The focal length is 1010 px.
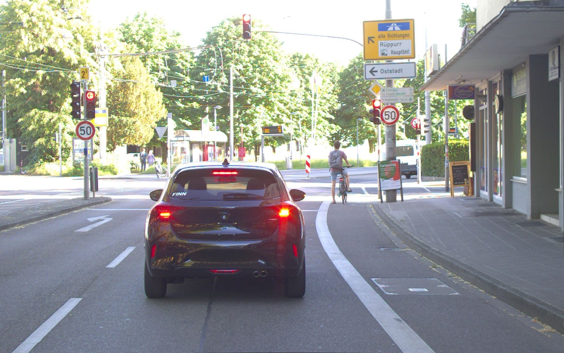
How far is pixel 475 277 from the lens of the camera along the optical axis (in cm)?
1232

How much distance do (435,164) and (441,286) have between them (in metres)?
39.6

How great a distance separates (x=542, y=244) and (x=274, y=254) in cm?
642

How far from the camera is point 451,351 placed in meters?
8.06

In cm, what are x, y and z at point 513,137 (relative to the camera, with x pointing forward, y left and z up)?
(2302, -532, 80)

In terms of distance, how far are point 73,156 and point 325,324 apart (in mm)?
67672

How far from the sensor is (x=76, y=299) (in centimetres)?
1059

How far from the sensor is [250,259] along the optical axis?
9875mm

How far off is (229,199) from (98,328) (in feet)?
6.05

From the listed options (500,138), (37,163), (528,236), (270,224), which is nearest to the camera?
(270,224)

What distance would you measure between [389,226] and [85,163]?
1957 inches

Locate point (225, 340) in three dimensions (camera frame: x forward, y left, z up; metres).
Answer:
(8.42, 0.46, -1.39)

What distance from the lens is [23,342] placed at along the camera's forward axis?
827 centimetres

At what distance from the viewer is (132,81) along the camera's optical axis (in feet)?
249

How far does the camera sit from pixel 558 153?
19404mm

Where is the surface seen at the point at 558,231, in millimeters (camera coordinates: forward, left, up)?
(17106, -4730, -991)

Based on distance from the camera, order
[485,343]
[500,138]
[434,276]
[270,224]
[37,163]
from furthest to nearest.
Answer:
[37,163] > [500,138] > [434,276] > [270,224] > [485,343]

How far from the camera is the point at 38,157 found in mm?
74859

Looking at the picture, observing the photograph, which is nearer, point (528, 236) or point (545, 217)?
point (528, 236)

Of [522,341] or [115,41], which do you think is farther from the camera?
[115,41]

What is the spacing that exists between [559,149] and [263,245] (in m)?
11.0

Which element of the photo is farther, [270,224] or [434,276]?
[434,276]

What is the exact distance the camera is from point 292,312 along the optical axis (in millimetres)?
10082
